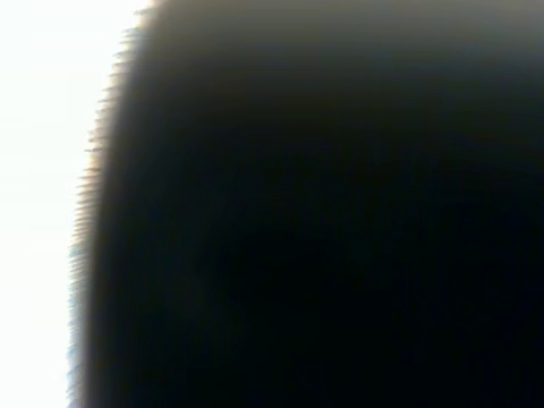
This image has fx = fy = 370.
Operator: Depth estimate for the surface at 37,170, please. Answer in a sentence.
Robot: Looking through the camera, the surface at 37,170 is about 218 mm away.
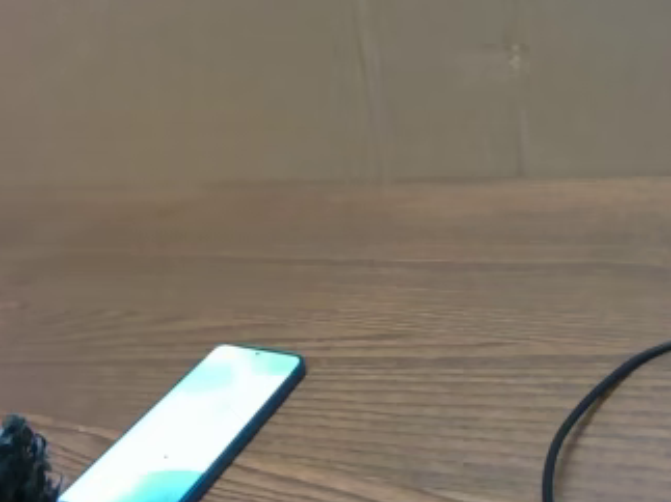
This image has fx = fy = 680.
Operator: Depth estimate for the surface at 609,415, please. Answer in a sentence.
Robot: Looking through the camera, the surface at 609,415 is about 343 mm away.
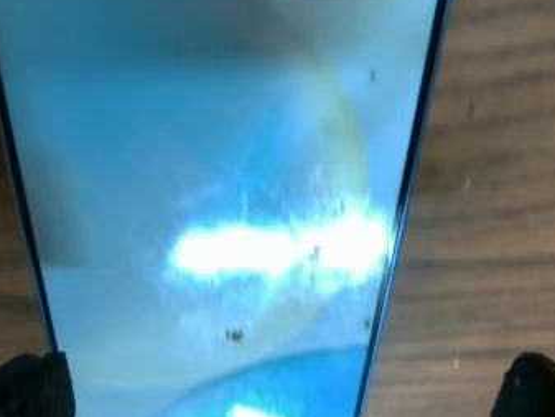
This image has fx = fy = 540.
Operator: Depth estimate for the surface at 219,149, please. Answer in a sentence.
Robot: Looking through the camera, the surface at 219,149 is about 97 mm away.
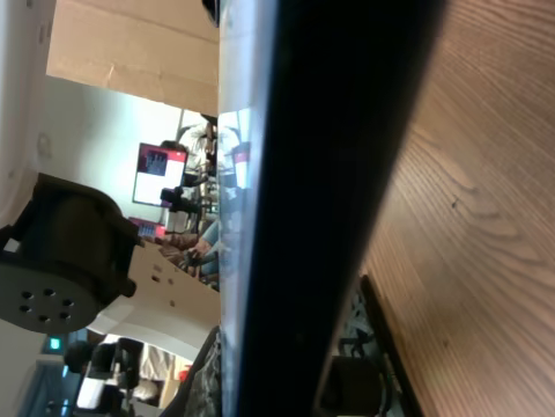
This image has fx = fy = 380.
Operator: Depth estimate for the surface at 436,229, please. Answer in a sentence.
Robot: Looking through the camera, the surface at 436,229 is about 434 mm away.
